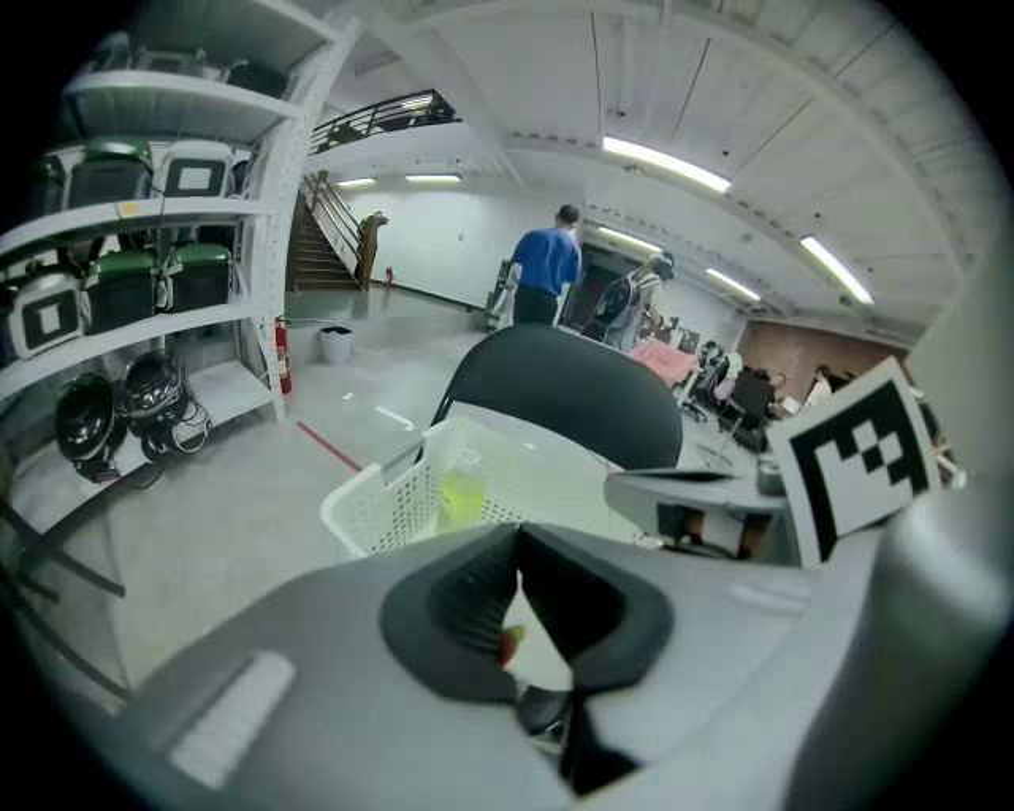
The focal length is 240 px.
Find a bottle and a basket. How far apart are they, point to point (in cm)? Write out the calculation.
Bottle: pixel (463, 488), depth ≈ 29.2 cm
Basket: pixel (371, 514), depth ≈ 24.2 cm
Offset in the image plane ≈ 10.6 cm
Depth offset = 29.2 - 24.2 = 5.0 cm
Straight-line distance = √(offset in the image plane² + depth offset²) = √(10.6² + 5.0²) = 11.7 cm
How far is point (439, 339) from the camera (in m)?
2.941
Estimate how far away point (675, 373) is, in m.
2.172
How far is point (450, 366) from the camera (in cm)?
226.3
